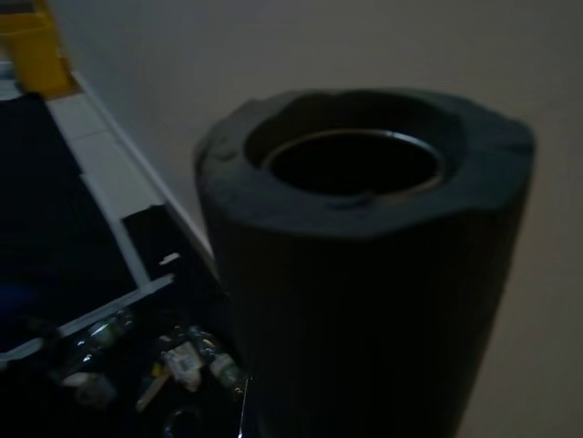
I'd like the distance from the camera to the spot at [388, 14]. I need it in cm. Tell me briefly.
Answer: 27.2 centimetres from the camera.
Distance of the spot at [114, 252] from the lens, in cm? Tell me briefly.
Answer: It's 99.6 centimetres away.
What's the depth of the spot at [455, 77] in this frame, in cm? Tell me briefly.
Answer: I'd say 25.2 centimetres.
So how far away from us is the spot at [27, 36] in this picture, in cm? Tell me briefly.
Answer: The depth is 143.1 centimetres.
What's the depth of the spot at [392, 36] in this frame, in cm? Tell me briefly.
Answer: Maybe 27.8 centimetres.
Which is the more distant of the spot at [279, 338] and the spot at [220, 346]? Tell me briefly.
Answer: It would be the spot at [220, 346].
Can you measure the spot at [392, 36] to the spot at [388, 14], in cm? Tell me briefly.
Answer: I'd say 1.6 centimetres.
distance the spot at [279, 338] and the spot at [114, 252]
I need it in cm. Tell me briefly.
Answer: Approximately 104.5 centimetres.
